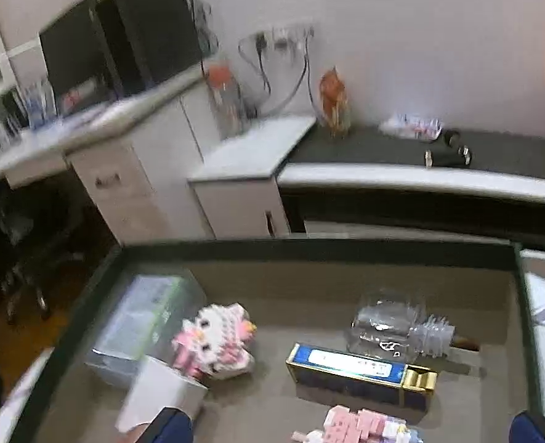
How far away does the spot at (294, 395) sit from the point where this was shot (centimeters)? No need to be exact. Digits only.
20

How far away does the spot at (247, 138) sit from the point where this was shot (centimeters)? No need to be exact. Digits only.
130

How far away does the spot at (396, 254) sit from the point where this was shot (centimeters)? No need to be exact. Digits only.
21

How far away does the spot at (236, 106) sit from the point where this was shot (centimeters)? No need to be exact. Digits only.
131

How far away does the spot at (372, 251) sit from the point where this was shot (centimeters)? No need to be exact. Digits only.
21

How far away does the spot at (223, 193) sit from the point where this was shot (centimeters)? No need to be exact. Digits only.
118

